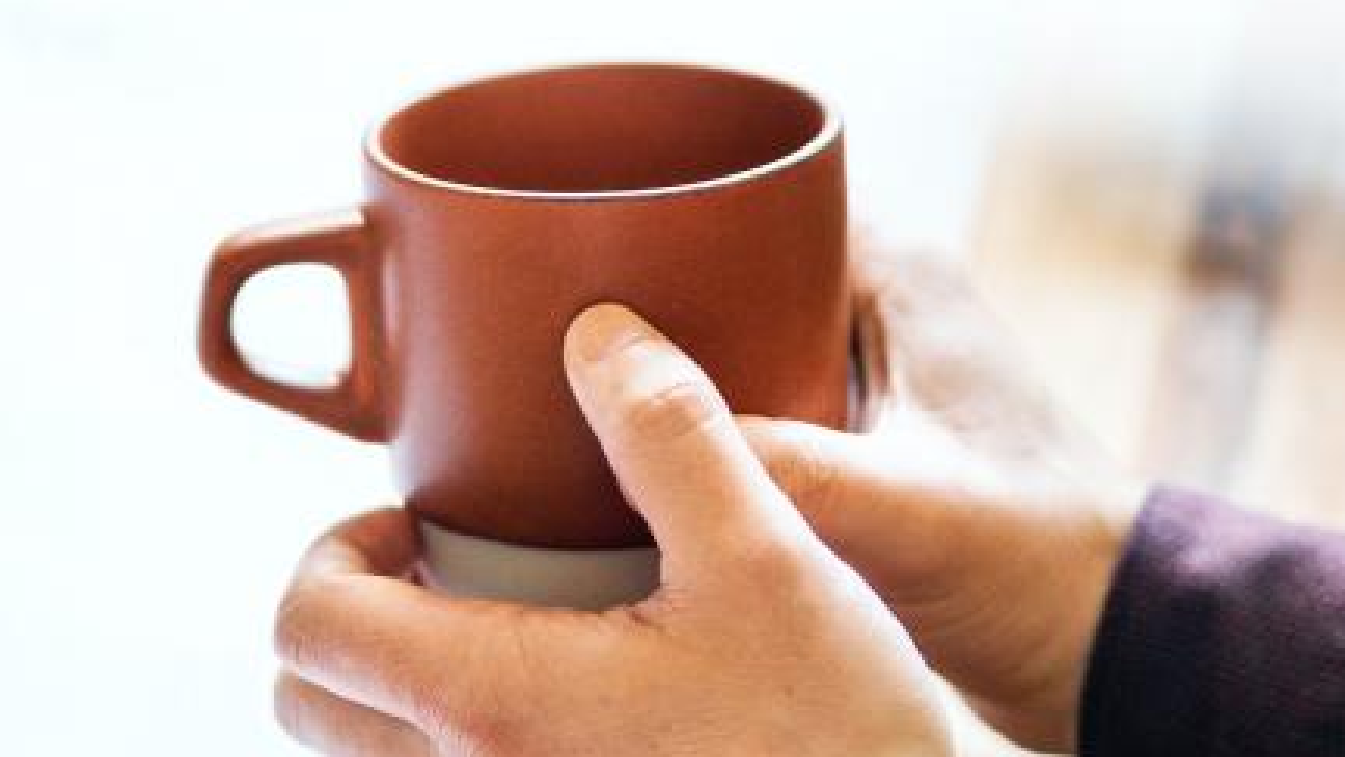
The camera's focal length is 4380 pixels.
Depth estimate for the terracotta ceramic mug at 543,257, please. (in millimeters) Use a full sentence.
From the lens, the terracotta ceramic mug at 543,257 is about 757 millimeters away.

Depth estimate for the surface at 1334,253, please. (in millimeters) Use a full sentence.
From the lens, the surface at 1334,253 is about 1074 millimeters away.

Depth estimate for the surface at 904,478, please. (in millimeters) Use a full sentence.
From the lens, the surface at 904,478 is about 819 millimeters away.

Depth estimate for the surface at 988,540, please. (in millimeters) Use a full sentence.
From the lens, the surface at 988,540 is about 825 millimeters away.

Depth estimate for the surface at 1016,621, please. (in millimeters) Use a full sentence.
From the lens, the surface at 1016,621 is about 829 millimeters away.

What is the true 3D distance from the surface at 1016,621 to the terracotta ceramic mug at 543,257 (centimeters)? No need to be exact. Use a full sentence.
As the crow flies, the surface at 1016,621 to the terracotta ceramic mug at 543,257 is 13 centimeters.

